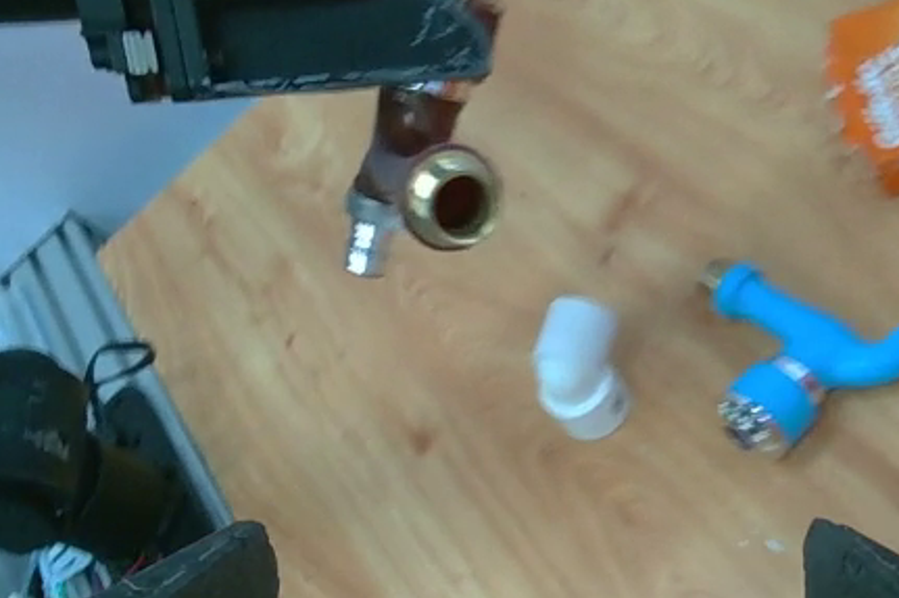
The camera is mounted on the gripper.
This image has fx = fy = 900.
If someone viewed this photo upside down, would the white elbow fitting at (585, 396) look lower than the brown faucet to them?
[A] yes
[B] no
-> B
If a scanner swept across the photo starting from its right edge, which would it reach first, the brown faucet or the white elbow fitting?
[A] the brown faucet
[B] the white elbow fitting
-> B
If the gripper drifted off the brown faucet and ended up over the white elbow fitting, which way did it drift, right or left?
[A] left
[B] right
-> B
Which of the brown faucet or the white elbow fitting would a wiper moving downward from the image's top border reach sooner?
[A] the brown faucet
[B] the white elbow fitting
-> A
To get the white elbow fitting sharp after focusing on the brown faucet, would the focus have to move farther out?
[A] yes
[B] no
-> A
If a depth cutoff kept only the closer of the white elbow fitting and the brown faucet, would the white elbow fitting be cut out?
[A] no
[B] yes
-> B
